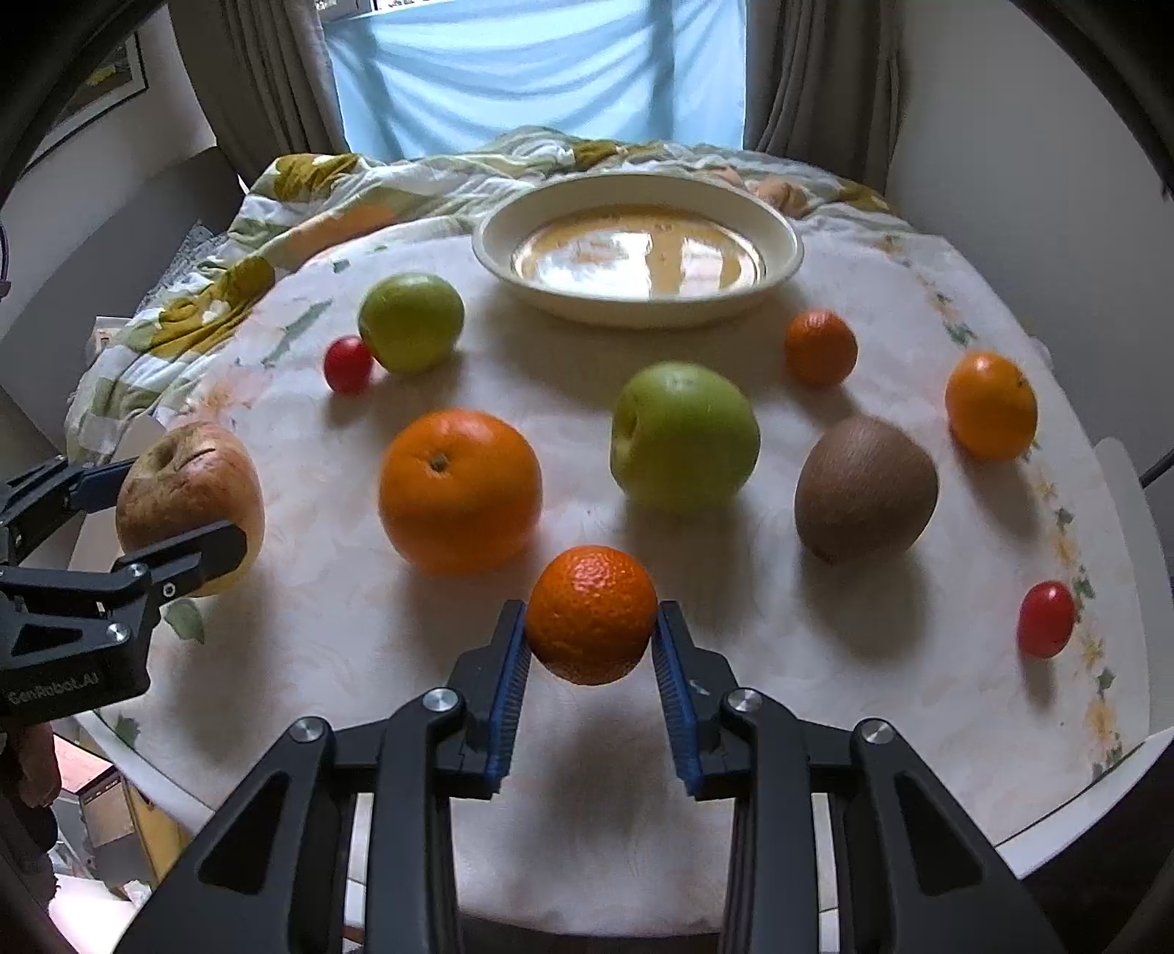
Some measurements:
The real width of the green apple near (x=687, y=439) is roughly 51 millimetres.
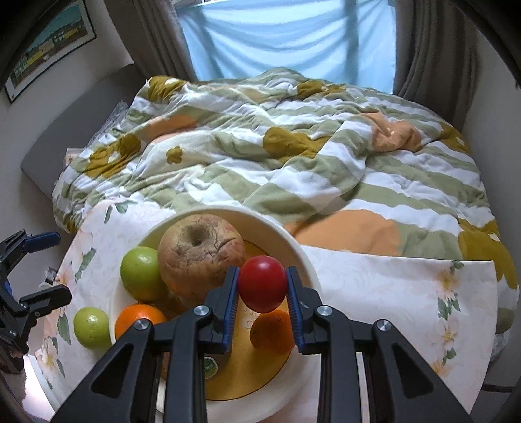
The real width of the red tomato near (x=263, y=282) is roughly 26 millimetres.
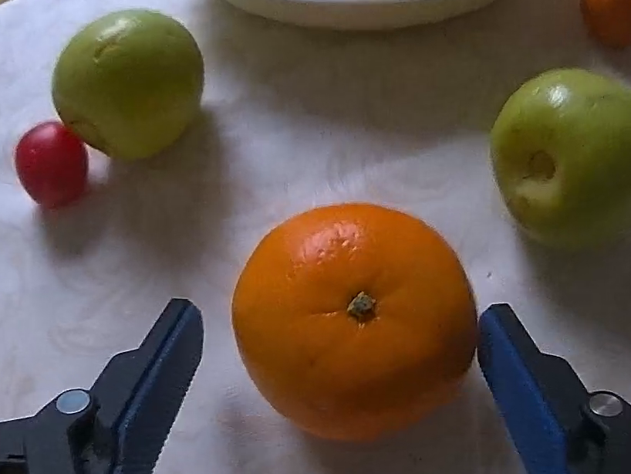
The real width of the orange near (x=355, y=313) is roughly 53 millimetres.
